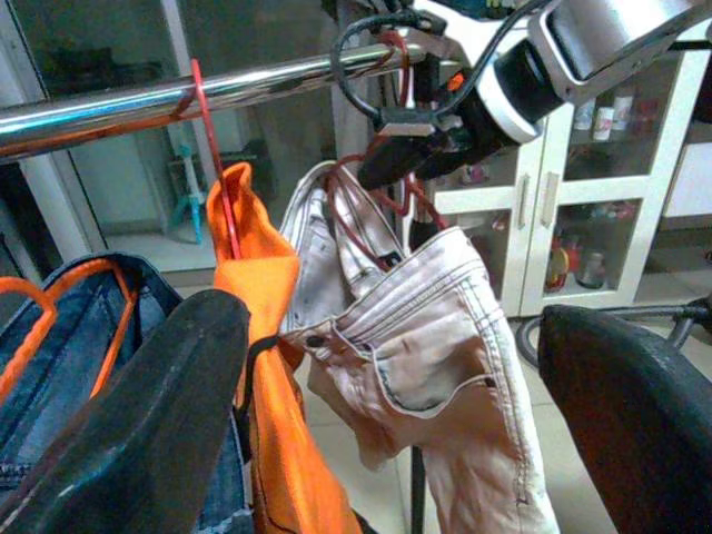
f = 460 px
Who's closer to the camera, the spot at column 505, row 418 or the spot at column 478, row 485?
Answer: The spot at column 505, row 418.
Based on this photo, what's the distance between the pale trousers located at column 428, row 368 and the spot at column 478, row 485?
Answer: 117 mm.
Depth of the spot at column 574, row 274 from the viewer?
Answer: 1341 mm.
